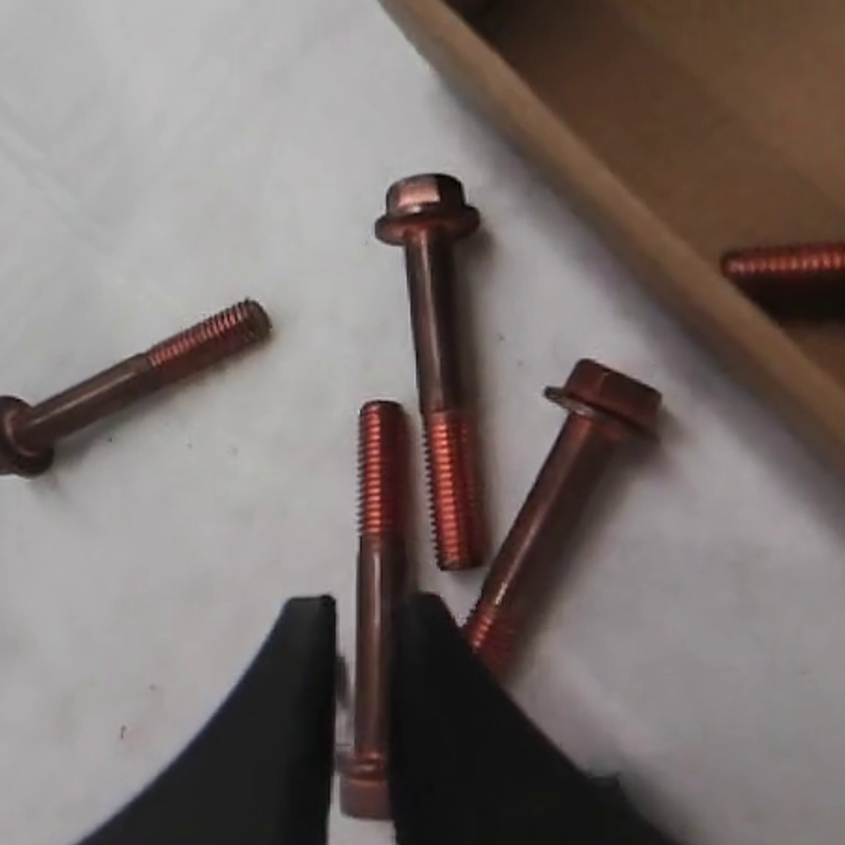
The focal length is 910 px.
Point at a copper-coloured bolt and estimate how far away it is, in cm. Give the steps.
Position in the image: (428, 219)
Edge pixels: (426, 174), (434, 528)
Size in pixels = √((434 − 426)² + (528 − 174)²) = 354 px
Real size ≈ 6.1 cm
Distance from the camera = focal length × real size ÷ size in pixels = 910 × 6.1 ÷ 354 = 15.7 cm
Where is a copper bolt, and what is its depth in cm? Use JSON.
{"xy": [12, 439], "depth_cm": 19.4}
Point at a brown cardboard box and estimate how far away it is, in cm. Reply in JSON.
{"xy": [706, 129], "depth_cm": 15.1}
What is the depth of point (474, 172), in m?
0.171
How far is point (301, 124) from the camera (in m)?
0.188
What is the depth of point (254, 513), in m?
0.180
